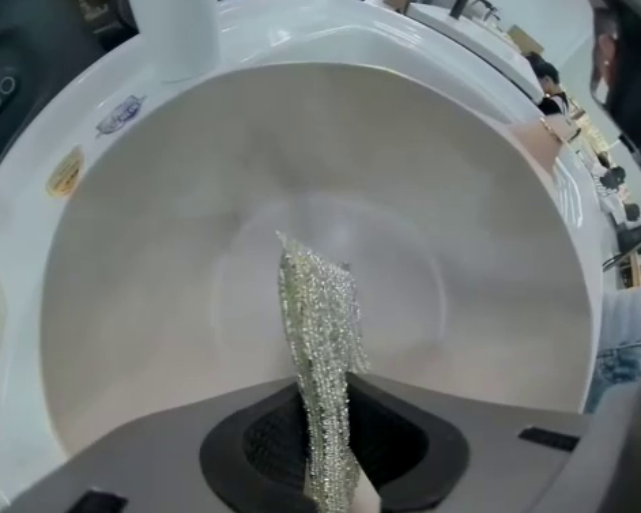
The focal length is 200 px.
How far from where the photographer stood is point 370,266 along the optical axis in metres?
0.165

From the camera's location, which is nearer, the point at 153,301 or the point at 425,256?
the point at 153,301

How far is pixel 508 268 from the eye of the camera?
0.450 feet

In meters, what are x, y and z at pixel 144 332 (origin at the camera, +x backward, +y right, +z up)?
(-0.123, -0.135, -0.055)

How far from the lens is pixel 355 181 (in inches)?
6.94

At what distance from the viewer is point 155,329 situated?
0.125 metres

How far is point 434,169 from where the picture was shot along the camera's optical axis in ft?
0.499

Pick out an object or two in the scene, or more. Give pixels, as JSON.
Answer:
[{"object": "mesh scrubber", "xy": [321, 346]}]

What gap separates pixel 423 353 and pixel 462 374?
0.132ft

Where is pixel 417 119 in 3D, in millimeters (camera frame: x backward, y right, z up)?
(-138, 74, 110)

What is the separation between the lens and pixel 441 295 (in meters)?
0.156

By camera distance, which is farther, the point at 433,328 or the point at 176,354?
the point at 433,328

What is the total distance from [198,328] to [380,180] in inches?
7.52

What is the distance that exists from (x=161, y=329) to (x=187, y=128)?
0.145 m

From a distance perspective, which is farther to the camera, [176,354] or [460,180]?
[460,180]

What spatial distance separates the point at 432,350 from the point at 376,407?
10.5 centimetres

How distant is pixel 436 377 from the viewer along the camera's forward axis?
5.14 inches

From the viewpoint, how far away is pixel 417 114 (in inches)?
5.37
